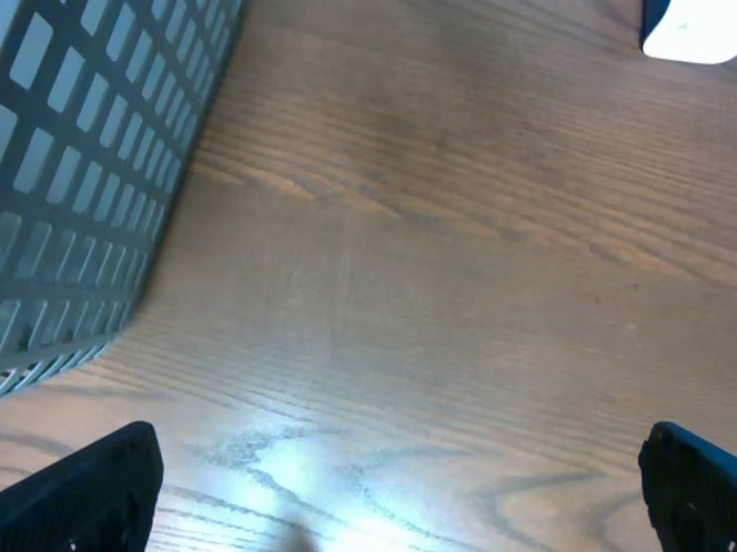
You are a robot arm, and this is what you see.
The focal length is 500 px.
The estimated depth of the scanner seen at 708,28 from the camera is 40 centimetres.
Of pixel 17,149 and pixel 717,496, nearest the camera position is pixel 717,496.
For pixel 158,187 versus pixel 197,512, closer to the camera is pixel 158,187.
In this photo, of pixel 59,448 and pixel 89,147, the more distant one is pixel 59,448.
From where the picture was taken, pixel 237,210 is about 42 centimetres away.
